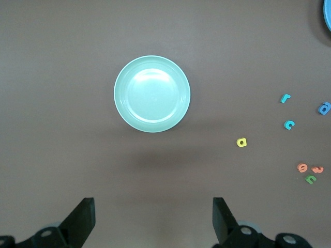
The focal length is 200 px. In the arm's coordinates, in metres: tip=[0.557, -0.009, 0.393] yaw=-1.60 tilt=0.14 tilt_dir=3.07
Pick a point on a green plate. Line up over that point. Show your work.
Green plate: pixel (152, 94)
Going straight down, the gripper lands at: (163, 116)
Error right in the image ≈ -0.030 m
Error up in the image ≈ 0.060 m
Image right, in the arm's axes = (cos(yaw), sin(yaw)) = (cos(-1.60), sin(-1.60)) = (-0.029, -1.000)
Image up, in the arm's axes = (-sin(yaw), cos(yaw)) = (1.000, -0.029)
Move = error right × image right + error up × image up = -0.030 × (-0.029, -1.000) + 0.060 × (1.000, -0.029) = (0.061, 0.028) m
Target = tip + move = (0.557, -0.009) + (0.061, 0.028) = (0.618, 0.019) m
Distance to move = √(0.061² + 0.028²) = 0.067 m
Already lined up (within 0.02 m)? 0.067 ≥ 0.02, so no
